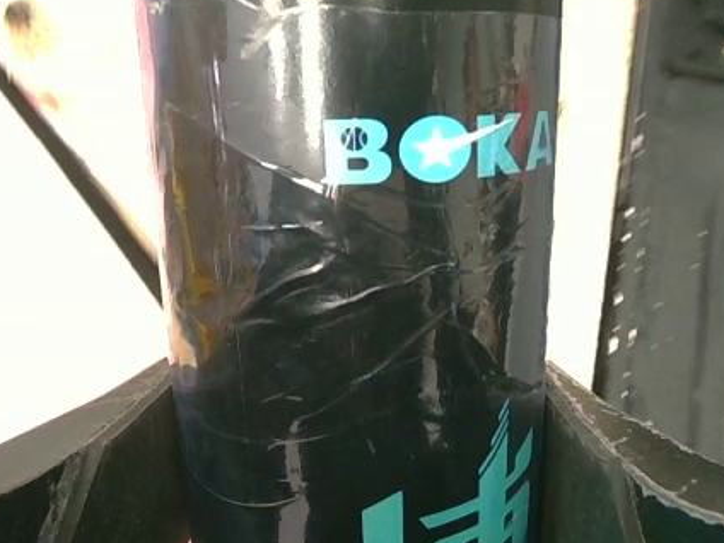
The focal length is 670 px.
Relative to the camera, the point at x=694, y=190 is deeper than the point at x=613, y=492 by 0.254 meters.
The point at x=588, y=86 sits 0.369 meters from the camera.
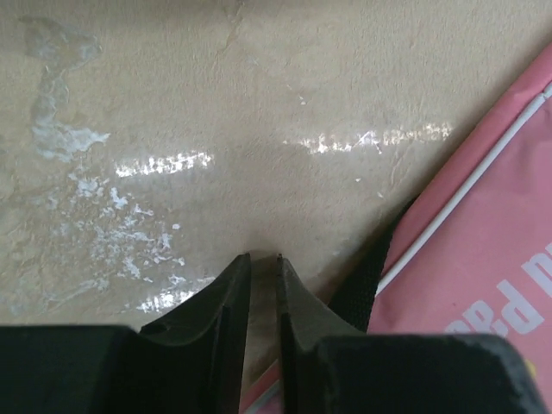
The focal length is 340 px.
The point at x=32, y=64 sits 0.140 meters from the camera.
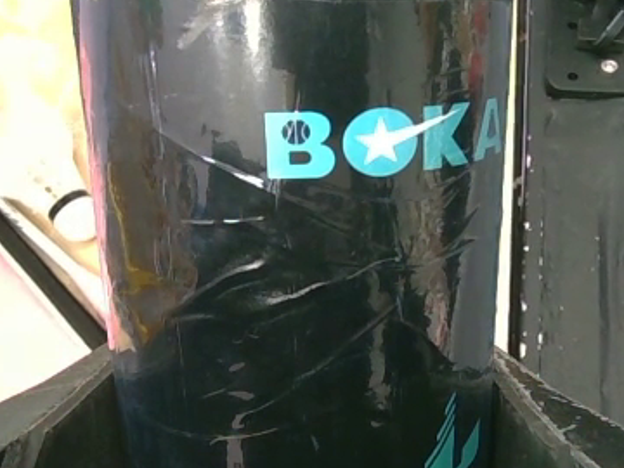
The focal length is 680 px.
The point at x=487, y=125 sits 0.089 meters from the camera.
